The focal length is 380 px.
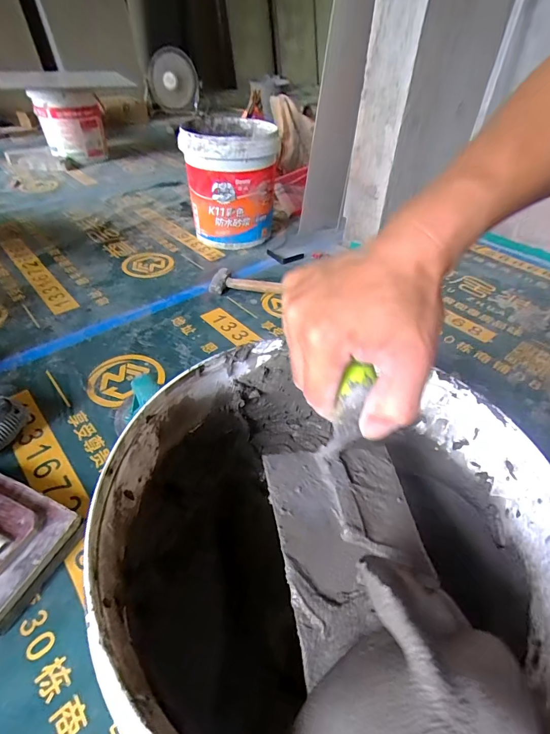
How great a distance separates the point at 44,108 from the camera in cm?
160.0

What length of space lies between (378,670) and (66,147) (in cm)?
216.1

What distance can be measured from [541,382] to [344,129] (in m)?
0.864

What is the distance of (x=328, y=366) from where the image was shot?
210 mm

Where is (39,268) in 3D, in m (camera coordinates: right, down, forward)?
(-0.692, -0.288, 1.107)

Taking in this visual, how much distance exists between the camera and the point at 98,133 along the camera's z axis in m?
1.685

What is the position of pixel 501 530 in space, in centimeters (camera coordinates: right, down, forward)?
(17.8, 12.9, 29.7)

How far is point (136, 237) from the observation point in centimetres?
127.9

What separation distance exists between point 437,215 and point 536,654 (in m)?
0.266

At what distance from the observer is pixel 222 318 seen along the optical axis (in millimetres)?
979

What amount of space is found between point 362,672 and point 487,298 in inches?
46.59

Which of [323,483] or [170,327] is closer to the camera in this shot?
[323,483]

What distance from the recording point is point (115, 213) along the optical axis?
139.8 centimetres

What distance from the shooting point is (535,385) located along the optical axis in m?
0.855

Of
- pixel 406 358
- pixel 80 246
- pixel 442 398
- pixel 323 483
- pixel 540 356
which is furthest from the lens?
pixel 80 246

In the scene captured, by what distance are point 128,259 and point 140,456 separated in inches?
40.31

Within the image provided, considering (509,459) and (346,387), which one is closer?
(346,387)

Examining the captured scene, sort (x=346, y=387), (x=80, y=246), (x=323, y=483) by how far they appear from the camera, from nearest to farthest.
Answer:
(x=346, y=387) → (x=323, y=483) → (x=80, y=246)

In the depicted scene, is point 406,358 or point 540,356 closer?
point 406,358

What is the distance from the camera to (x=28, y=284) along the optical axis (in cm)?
105.1

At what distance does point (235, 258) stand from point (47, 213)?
756mm

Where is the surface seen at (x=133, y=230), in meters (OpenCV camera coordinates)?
(-0.494, -0.478, 1.317)

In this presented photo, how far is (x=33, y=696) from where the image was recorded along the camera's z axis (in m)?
0.432
